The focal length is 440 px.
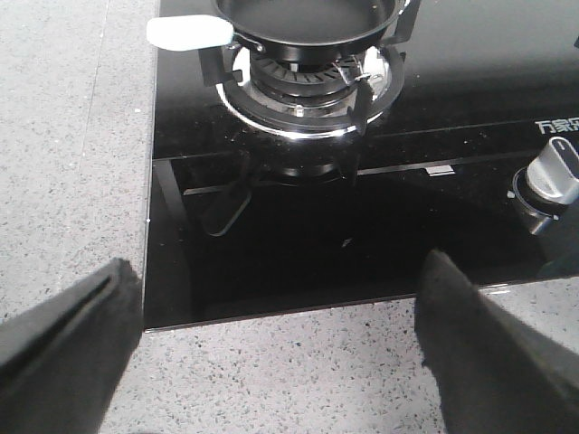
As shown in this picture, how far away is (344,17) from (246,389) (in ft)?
0.97

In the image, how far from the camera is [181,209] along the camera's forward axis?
0.35 meters

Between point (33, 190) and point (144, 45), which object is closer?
point (33, 190)

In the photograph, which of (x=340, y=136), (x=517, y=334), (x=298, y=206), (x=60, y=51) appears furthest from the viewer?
(x=60, y=51)

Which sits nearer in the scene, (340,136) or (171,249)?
(171,249)

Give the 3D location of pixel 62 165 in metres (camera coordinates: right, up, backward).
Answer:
(-0.190, 0.026, -0.375)

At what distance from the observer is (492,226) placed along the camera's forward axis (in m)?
0.34

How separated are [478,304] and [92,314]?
71 mm

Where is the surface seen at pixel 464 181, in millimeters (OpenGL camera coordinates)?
(143, 13, -365)

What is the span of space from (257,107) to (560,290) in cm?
27.2

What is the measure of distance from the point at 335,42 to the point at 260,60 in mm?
99

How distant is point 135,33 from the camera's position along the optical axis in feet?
1.61

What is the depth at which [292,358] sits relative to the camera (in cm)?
28.3

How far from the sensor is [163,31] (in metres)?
0.28

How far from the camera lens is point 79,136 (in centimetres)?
39.5

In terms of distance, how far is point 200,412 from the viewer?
0.26 metres

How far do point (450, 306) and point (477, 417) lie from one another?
0.02 metres

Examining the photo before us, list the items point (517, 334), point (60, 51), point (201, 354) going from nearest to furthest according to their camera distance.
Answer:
point (517, 334) < point (201, 354) < point (60, 51)

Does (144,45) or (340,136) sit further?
(144,45)

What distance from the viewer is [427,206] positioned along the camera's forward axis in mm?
349

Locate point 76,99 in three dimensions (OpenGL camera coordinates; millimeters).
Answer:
(-203, 93, -424)

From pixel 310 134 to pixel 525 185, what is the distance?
0.18 metres

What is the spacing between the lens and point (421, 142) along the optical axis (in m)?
0.39
